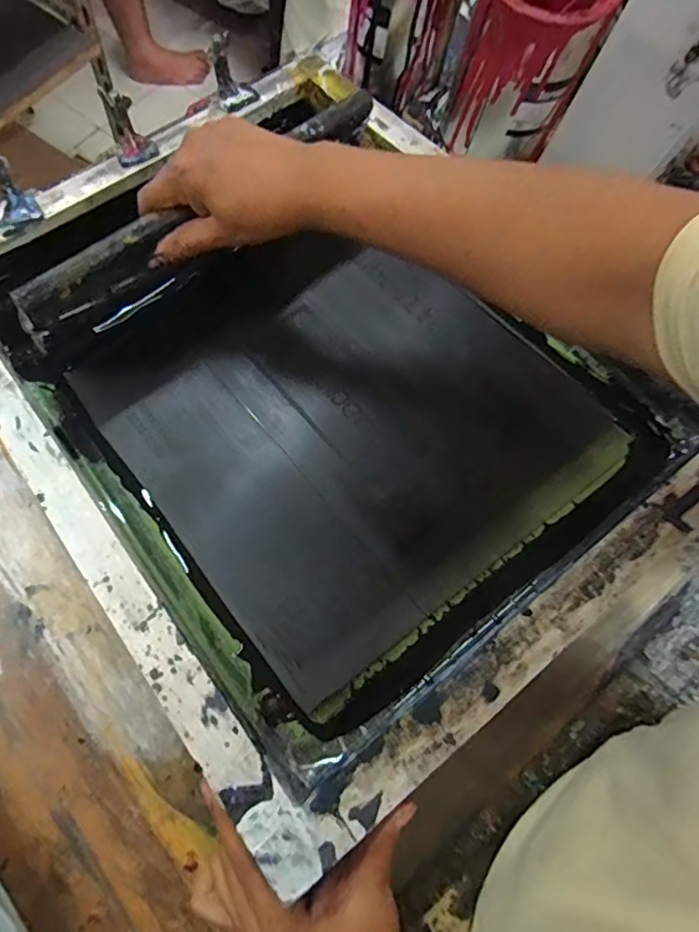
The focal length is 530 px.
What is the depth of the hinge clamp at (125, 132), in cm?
49.4
